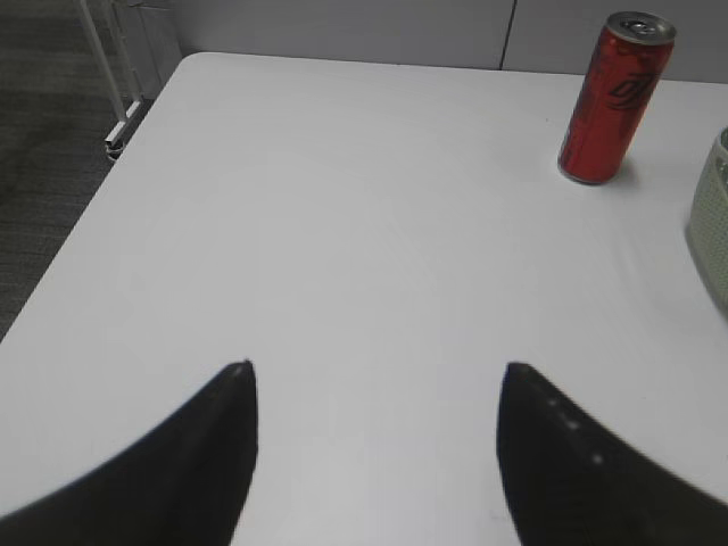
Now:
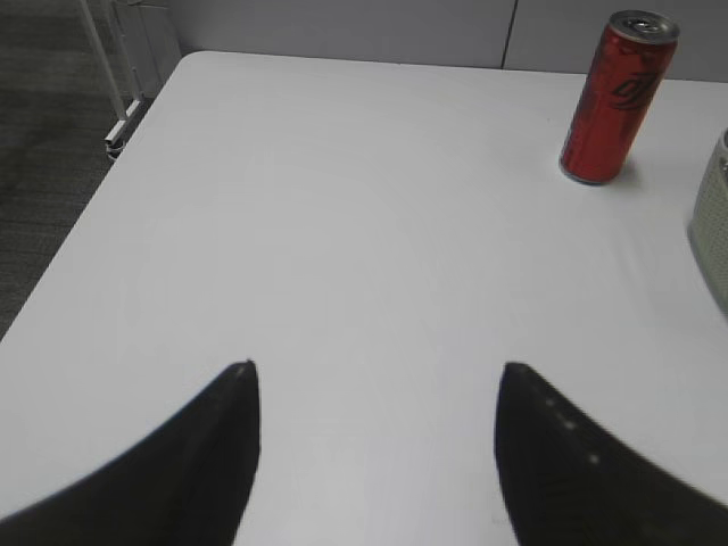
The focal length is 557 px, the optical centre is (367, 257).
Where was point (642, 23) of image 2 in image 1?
[639, 24]
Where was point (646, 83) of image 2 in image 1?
[643, 84]
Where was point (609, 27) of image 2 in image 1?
[606, 28]
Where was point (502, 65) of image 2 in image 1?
[500, 66]
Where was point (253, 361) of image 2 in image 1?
[250, 361]
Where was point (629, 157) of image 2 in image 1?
[627, 157]
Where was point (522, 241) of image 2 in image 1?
[520, 241]
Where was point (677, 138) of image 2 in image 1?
[675, 138]
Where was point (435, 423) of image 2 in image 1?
[433, 422]
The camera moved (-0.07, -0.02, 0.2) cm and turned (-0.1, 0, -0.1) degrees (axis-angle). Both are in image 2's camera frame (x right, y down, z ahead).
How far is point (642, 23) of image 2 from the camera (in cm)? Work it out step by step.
In image 1: (639, 24)
Lens distortion: small
Without the rotation = (639, 24) rotated by (0.1, 0, 0.1) degrees = (640, 23)
Disparity in x = 640 - 642 = -2 px, too small to triangulate
Estimated depth ≈ 43.7 cm
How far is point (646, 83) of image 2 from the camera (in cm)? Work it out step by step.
In image 1: (643, 84)
Lens distortion: small
Without the rotation = (643, 84) rotated by (0.1, 0, 0.1) degrees = (643, 83)
Disparity in x = 643 - 646 = -3 px, too small to triangulate
Estimated depth ≈ 45.1 cm
